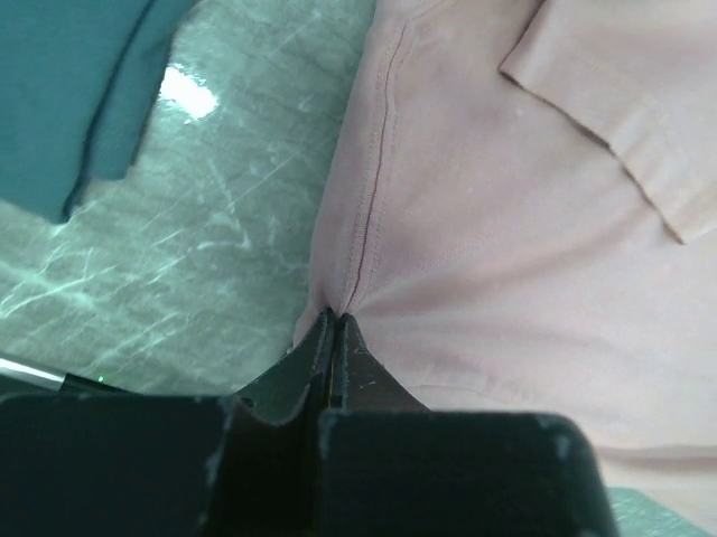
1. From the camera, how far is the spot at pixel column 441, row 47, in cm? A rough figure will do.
17 cm
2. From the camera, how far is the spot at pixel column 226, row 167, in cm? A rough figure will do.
19 cm
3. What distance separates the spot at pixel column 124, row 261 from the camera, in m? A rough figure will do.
0.20 m
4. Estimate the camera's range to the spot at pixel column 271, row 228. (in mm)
207 mm
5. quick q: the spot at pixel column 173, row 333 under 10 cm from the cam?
no
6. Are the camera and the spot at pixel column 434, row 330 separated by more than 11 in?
no
